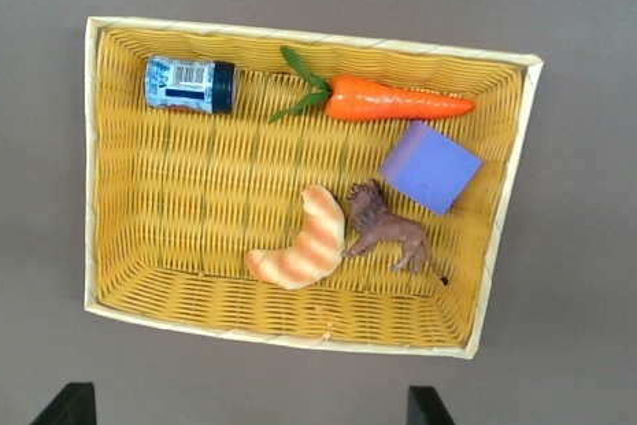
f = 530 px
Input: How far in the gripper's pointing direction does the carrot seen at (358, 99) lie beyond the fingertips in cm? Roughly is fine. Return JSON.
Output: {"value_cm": 33}
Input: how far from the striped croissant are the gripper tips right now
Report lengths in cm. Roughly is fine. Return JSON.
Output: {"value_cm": 36}
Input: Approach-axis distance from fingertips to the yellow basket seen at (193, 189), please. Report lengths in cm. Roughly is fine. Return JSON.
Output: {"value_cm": 39}
